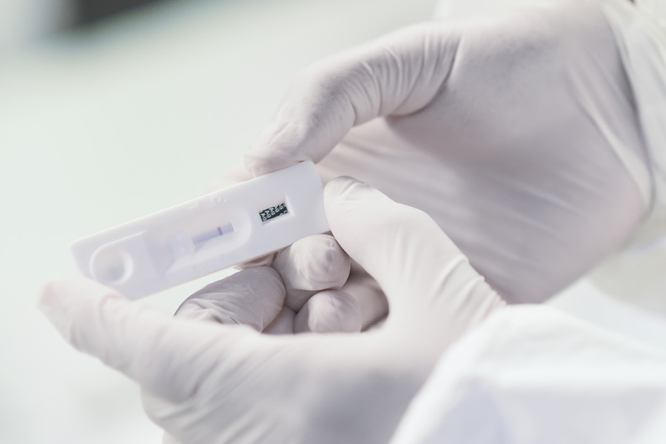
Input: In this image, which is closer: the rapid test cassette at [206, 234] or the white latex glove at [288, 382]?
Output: Looking at the rapid test cassette at [206, 234] and the white latex glove at [288, 382], what sits nearer the lens is the white latex glove.
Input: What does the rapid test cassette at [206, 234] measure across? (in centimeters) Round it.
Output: To fit around the rapid test cassette at [206, 234], the fingers should spread 2 cm.
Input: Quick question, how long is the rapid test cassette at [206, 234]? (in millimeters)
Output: Measured end to end, the rapid test cassette at [206, 234] is approximately 73 mm.
